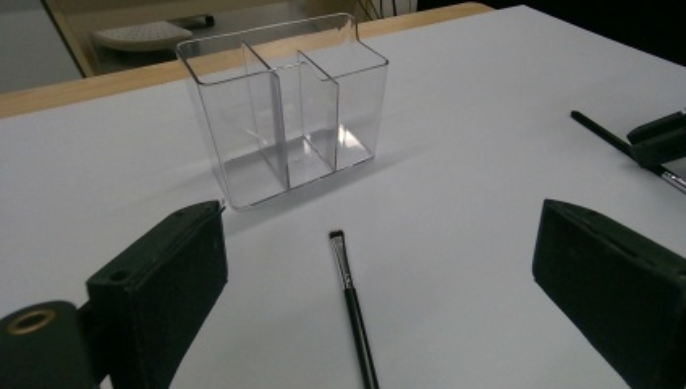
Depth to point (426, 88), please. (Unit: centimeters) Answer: I'd estimate 39.2 cm.
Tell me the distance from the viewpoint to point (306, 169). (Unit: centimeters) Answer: Its depth is about 26.5 cm.
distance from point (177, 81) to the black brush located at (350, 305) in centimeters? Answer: That's roughly 31.6 cm.
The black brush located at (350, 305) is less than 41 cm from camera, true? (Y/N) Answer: Y
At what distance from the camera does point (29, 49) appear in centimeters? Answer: That's 107.7 cm.
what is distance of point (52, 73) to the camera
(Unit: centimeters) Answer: 114.6 cm or so.
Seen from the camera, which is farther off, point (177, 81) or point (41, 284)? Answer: The more distant is point (177, 81).
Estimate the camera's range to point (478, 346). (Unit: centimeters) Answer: Its depth is about 19.4 cm.
